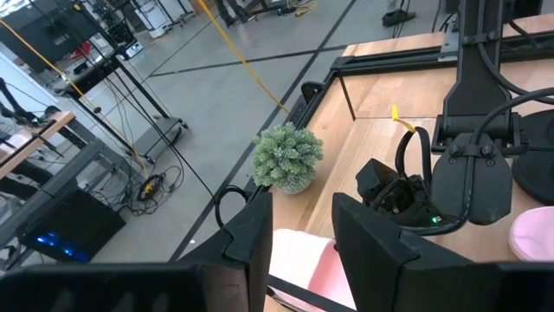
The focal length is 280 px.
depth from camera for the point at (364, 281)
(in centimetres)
Approx. 8 cm
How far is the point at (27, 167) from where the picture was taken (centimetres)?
Approx. 229 cm
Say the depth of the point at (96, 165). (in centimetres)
Approx. 263 cm
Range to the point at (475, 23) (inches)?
Approx. 12 in
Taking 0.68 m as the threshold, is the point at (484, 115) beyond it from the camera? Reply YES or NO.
NO
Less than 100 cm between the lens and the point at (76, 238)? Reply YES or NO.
NO
